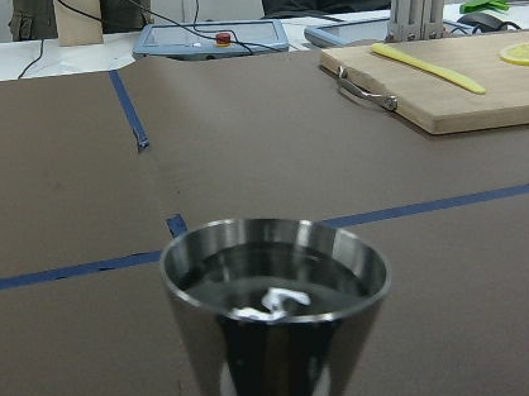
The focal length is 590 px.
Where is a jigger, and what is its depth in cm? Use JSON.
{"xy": [275, 299], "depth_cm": 20.0}
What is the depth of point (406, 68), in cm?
60.3
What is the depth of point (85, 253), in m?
0.340
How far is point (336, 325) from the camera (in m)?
0.163
